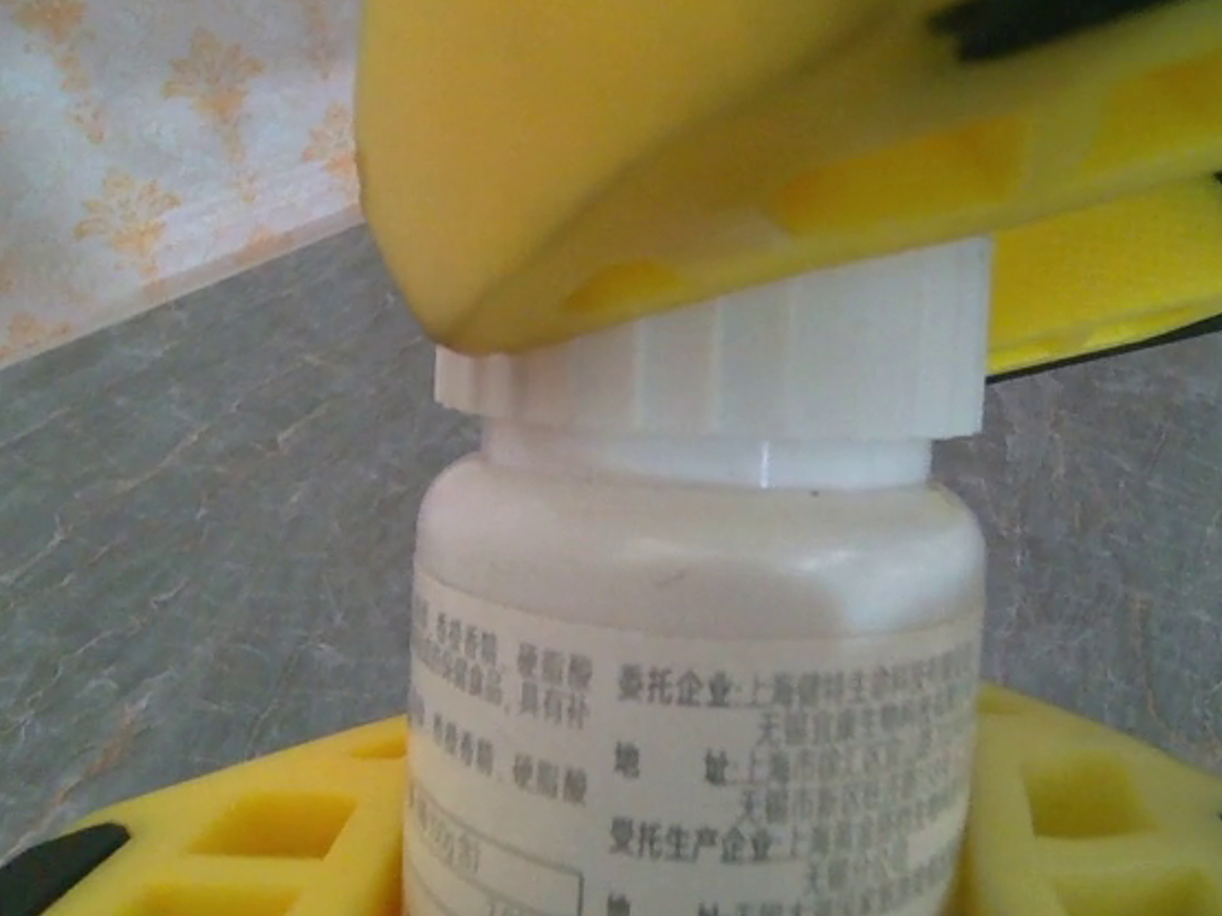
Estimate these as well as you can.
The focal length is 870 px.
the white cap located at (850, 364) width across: 0.012 meters
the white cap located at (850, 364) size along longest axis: 0.035 meters
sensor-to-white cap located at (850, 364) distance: 0.056 meters
